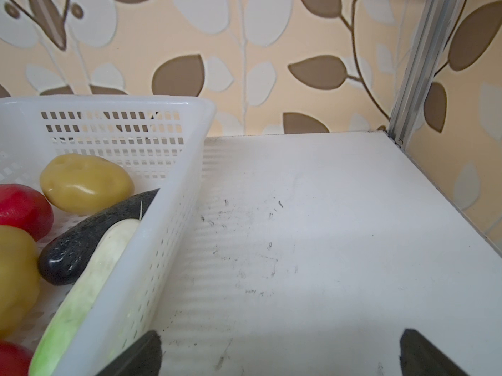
Operator: Before grasping the red fruit seen at column 14, row 205, does the gripper need to go left? Return a boolean.
Robot: True
Operator: Suppose you drive the end effector forward by 300 mm. Would you still come up short of the white perforated basket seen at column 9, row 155? Return a boolean.
Robot: False
Operator: How far forward must the end effector still travel before its fingertips come level with the red fruit seen at column 14, row 205 (mm)? Digits only.
Robot: 133
Operator: Lateral shift needed to align the end effector with the white perforated basket (mm)? Digits only. Positive means right.
Robot: -282
Operator: Homework: in the wrist camera image, how far above or below the gripper axis is the white perforated basket (mm)? Digits only. Count up as positive.
Robot: +21
